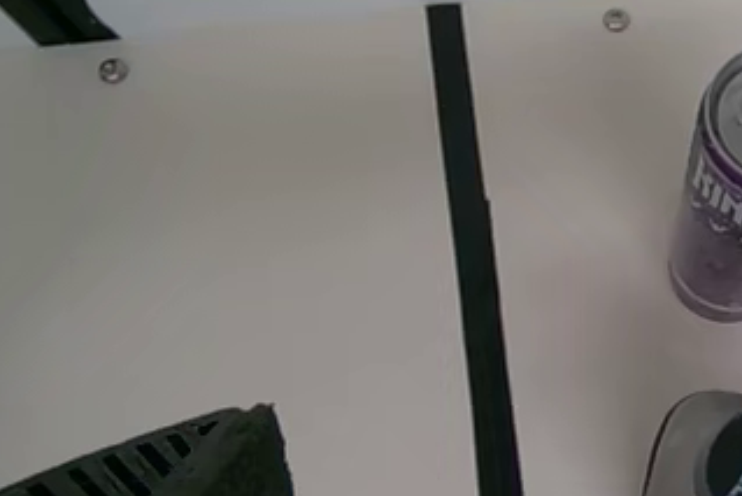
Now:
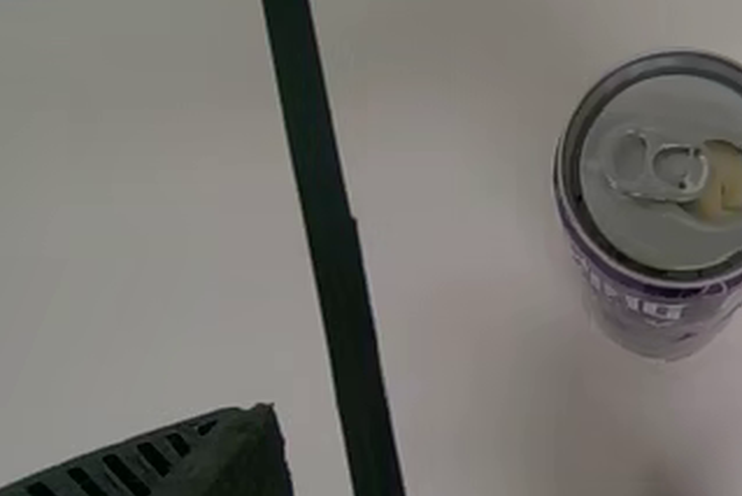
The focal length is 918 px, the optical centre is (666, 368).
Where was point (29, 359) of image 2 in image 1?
[219, 291]
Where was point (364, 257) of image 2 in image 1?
[493, 233]
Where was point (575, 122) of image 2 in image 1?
[716, 83]
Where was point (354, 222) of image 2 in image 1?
[487, 203]
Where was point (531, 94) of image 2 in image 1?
[631, 124]
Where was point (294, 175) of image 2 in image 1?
[444, 169]
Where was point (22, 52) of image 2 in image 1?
[242, 65]
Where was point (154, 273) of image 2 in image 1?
[327, 233]
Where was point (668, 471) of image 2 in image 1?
hidden
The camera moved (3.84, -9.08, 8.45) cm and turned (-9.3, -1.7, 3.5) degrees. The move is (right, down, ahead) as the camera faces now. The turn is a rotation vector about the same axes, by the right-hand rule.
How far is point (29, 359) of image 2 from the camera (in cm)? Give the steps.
Match in image 1: (219, 291)
Lens distortion: too large to triangulate
Depth ≈ 34.3 cm
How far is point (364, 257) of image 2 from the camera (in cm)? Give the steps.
Match in image 1: (493, 233)
Lens distortion: small
With the camera's turn undone = (493, 233) rotated by (9.3, 1.7, -3.5) degrees = (502, 87)
Shift in y = 87 − 257 = -170 px
Pixels from centre = 87 − 368 = -281 px
Depth = (focal length × move down − pixels from centre × move ahead) / shift = (918 × (-9.08) − (-281) × 8.45) / (-170) = (-8335.44 − (-2374.45)) / (-170) = -5960.99 / (-170) = 35.1 cm
